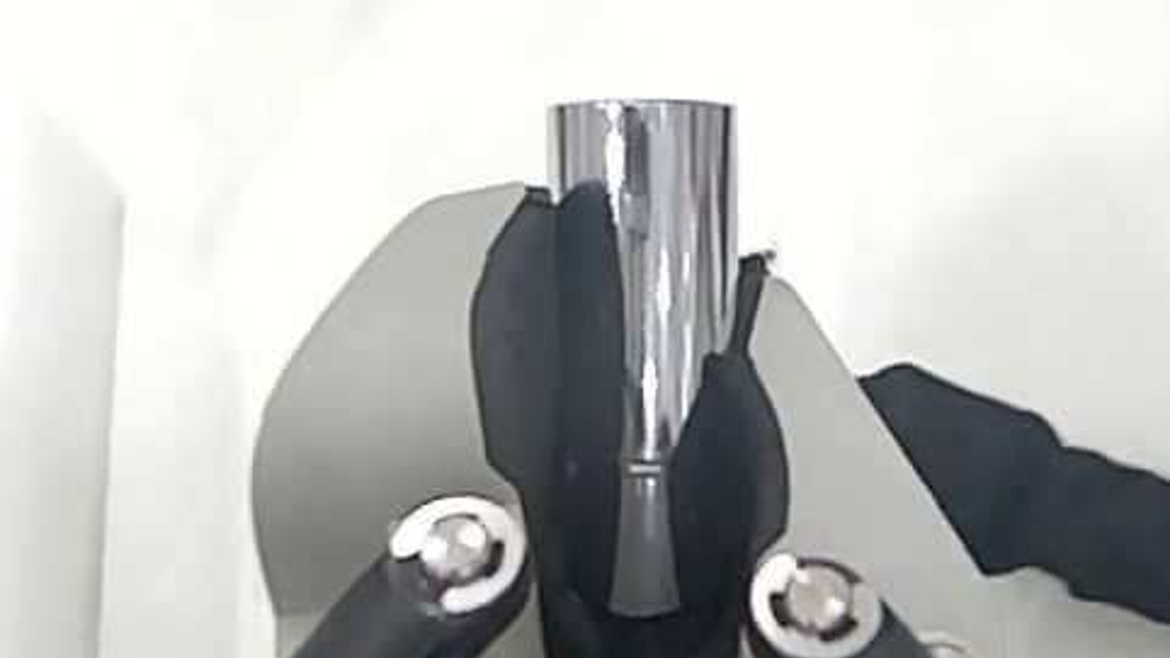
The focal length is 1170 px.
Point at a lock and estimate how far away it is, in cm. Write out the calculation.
Pixel: (646, 324)
Opposite edges: (639, 98), (660, 612)
Span in pixels = √((660 − 639)² + (612 − 98)²) = 514 px
Physical span ≈ 5.1 cm
Distance from the camera = focal length × physical span ÷ span in pixels = 1170 × 5.1 ÷ 514 = 11.6 cm
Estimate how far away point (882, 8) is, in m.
0.334
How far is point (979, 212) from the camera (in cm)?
29.7
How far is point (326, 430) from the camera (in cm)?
9.5
